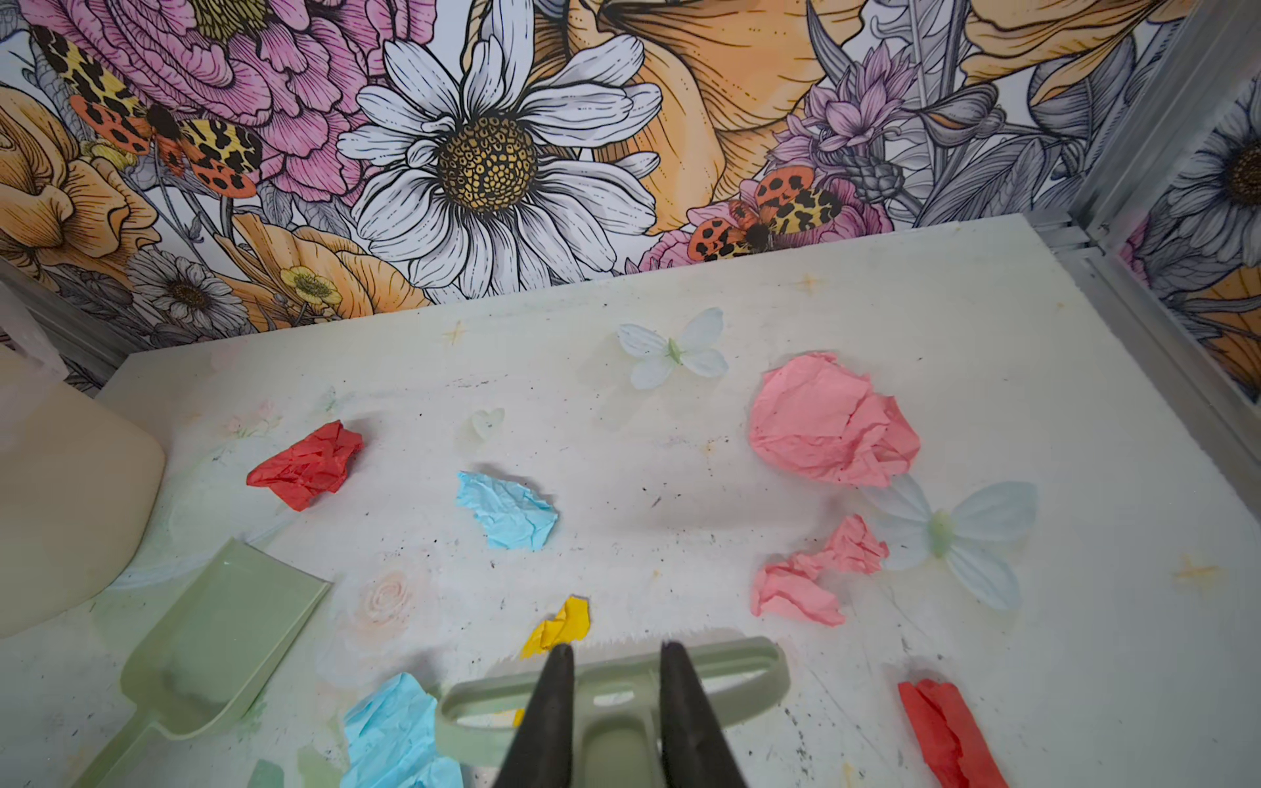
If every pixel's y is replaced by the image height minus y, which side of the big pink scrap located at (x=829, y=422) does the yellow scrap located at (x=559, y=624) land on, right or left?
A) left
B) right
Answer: A
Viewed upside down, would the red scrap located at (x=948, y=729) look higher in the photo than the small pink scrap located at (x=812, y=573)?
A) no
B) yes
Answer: B
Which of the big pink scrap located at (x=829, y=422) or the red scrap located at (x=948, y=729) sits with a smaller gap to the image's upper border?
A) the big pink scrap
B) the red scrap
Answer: A
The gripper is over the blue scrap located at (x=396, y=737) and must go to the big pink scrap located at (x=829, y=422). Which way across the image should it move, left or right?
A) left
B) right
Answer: B
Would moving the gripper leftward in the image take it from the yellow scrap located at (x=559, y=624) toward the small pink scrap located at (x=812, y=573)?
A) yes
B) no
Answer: B
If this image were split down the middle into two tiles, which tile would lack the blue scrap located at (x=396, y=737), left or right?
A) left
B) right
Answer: B
